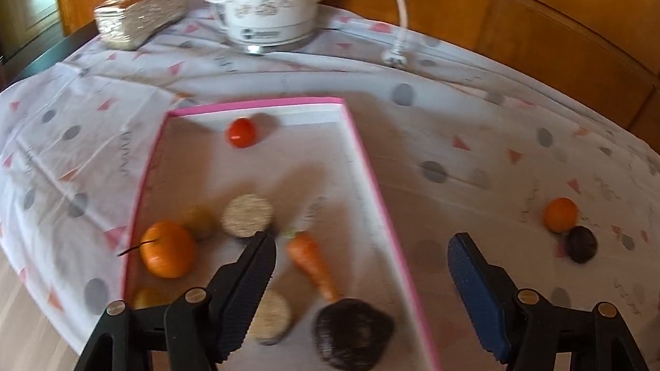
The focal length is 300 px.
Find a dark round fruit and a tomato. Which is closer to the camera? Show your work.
Dark round fruit: pixel (582, 244), depth ≈ 23.4 cm
Tomato: pixel (241, 133), depth ≈ 25.8 cm
Compare the depths: 23.4 < 25.8
Answer: dark round fruit
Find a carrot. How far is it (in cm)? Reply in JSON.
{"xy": [312, 264], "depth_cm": 18.7}
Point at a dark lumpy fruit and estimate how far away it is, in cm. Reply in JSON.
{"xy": [353, 334], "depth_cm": 14.5}
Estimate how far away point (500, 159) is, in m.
0.327
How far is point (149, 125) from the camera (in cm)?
27.4
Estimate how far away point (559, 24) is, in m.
0.389
